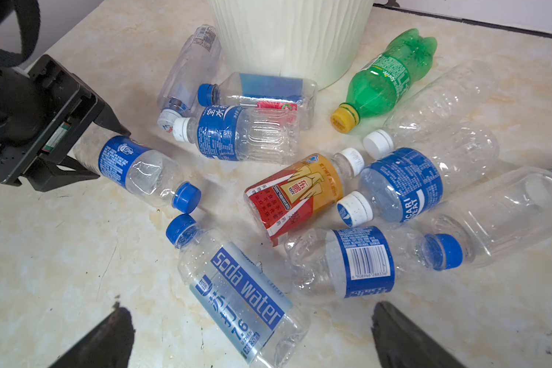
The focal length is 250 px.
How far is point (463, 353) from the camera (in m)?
0.219
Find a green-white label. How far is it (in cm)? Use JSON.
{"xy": [386, 64], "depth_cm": 30.0}
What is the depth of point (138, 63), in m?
0.455
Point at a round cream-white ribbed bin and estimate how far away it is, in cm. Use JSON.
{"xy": [290, 14], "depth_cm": 26.4}
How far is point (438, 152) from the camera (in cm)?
24.5
